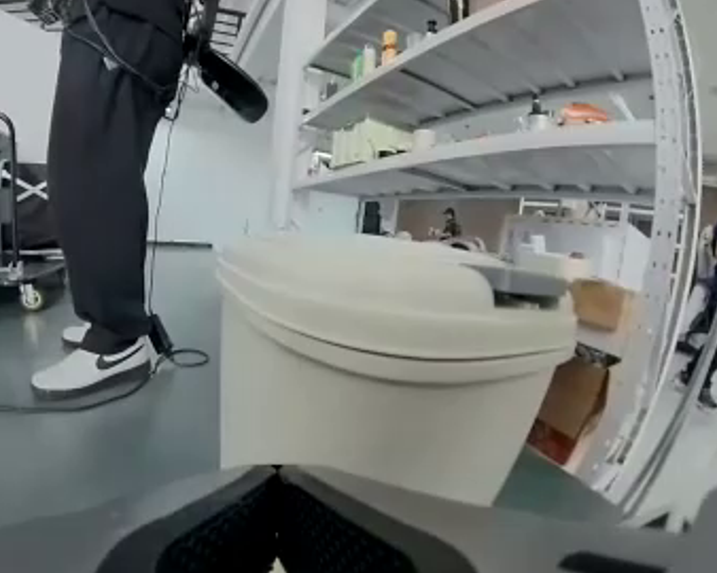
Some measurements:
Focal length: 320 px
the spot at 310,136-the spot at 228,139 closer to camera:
spot at 310,136
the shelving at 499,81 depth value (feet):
4.2
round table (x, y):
not in the image
